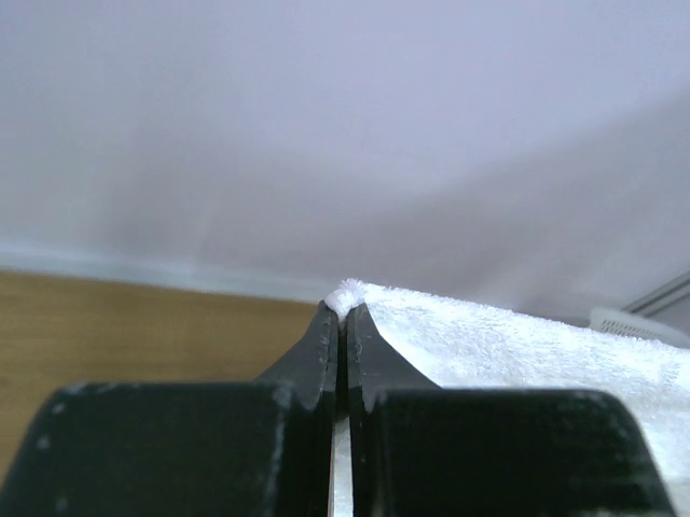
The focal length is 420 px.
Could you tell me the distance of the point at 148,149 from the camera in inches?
15.13

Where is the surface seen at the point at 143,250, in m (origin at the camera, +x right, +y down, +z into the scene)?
(-0.241, -0.006, 0.500)

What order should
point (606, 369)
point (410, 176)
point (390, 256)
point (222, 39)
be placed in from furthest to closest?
point (390, 256) → point (410, 176) → point (222, 39) → point (606, 369)

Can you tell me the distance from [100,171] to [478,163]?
0.379 metres

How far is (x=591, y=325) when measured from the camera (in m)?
0.665

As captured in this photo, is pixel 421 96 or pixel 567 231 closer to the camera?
pixel 421 96

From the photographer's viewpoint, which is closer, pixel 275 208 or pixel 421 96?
pixel 421 96

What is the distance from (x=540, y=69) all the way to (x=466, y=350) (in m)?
0.301

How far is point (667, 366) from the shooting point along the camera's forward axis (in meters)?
0.223

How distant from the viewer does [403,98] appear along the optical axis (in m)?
0.373

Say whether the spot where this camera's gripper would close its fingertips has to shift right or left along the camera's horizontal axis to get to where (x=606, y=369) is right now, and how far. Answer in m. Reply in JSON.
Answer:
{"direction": "right", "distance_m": 0.132}

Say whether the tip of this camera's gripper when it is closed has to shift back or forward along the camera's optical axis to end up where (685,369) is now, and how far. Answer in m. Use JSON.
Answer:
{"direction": "forward", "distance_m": 0.078}

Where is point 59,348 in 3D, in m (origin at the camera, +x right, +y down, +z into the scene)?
(-0.303, 0.099, 0.441)

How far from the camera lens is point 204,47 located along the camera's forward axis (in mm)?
316

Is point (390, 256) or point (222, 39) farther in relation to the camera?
point (390, 256)

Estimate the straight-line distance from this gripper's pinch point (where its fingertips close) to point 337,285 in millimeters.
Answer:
467

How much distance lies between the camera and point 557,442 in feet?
0.102

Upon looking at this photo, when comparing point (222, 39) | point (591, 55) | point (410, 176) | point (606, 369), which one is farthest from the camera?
point (410, 176)

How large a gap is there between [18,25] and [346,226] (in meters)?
0.337

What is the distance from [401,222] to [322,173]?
5.11 inches

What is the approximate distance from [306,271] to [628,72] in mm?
414

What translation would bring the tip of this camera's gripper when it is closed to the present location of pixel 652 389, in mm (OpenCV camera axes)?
(168, 55, 73)

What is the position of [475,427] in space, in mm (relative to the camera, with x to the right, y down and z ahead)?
(10, 13, 32)

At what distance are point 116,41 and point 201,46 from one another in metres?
0.059

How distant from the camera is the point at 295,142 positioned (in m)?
0.398

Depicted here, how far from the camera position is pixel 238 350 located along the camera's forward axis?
518mm

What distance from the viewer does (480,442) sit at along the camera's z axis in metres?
0.031
